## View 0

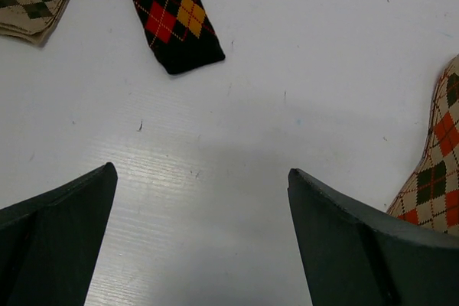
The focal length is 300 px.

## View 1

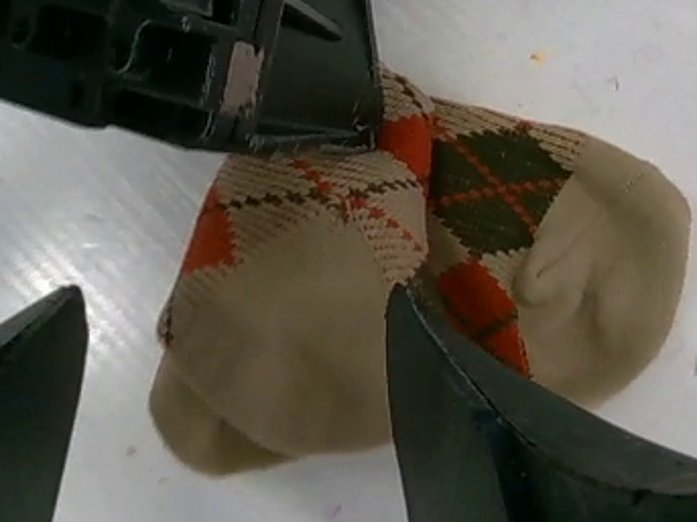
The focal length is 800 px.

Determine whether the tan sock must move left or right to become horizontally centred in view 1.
left

